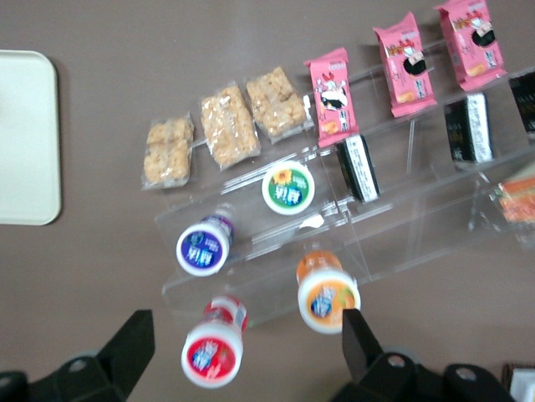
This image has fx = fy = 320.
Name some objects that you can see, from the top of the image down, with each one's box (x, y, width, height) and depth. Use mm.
- pink snack package: [435, 0, 72, 91], 415 mm
- pink snack package: [374, 13, 62, 104], 415 mm
- clear plastic display rack: [155, 41, 380, 284], 503 mm
- pink snack package: [304, 48, 55, 99], 431 mm
- white plastic tray: [0, 50, 61, 175], 513 mm
- black rectangular package: [445, 93, 48, 69], 352 mm
- black rectangular package: [336, 135, 44, 68], 359 mm
- white bottle green label: [268, 168, 41, 41], 335 mm
- white bottle purple label: [181, 214, 52, 55], 344 mm

